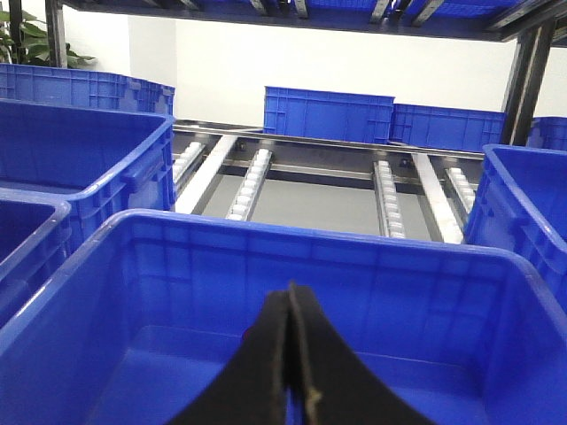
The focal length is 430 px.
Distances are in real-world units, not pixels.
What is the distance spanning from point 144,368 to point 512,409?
369mm

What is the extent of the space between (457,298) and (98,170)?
64.7 centimetres

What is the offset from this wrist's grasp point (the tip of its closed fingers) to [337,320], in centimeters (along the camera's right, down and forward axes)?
(5.7, 10.1, 37.3)

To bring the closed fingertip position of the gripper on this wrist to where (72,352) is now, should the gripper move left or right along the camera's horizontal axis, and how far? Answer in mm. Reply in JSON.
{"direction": "left", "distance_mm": 189}

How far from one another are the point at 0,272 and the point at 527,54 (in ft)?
5.727

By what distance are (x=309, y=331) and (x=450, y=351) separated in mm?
460

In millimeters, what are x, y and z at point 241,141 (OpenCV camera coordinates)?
(-114, -156, 1086)

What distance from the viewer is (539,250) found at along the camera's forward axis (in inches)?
19.21

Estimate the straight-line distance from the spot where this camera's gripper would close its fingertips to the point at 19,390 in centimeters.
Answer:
29.6

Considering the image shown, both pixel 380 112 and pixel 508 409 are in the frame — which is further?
pixel 380 112

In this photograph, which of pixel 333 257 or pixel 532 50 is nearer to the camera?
pixel 333 257

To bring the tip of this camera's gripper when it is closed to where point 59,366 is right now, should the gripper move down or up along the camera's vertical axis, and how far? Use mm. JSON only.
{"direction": "down", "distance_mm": 104}

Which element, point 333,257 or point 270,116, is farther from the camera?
point 270,116

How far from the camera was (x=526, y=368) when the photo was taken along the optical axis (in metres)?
0.383

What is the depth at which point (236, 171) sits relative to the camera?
3.486 ft

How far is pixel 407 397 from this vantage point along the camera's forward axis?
46.3 cm

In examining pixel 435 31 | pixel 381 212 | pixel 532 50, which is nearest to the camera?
pixel 381 212

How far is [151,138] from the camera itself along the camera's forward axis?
0.653 m

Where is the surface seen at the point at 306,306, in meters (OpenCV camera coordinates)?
(0.005, 0.024, 0.102)

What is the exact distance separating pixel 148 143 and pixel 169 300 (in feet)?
0.813

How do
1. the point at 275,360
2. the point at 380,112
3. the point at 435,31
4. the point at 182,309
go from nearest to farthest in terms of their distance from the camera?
the point at 275,360 < the point at 182,309 < the point at 380,112 < the point at 435,31

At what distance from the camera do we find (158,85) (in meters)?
1.769

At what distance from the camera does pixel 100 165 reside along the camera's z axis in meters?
0.796

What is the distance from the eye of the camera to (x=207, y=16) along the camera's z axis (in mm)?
1922

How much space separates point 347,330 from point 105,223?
0.942 feet

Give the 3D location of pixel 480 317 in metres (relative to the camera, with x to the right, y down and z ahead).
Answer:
(0.205, 0.121, 0.463)

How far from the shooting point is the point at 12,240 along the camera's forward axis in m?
0.497
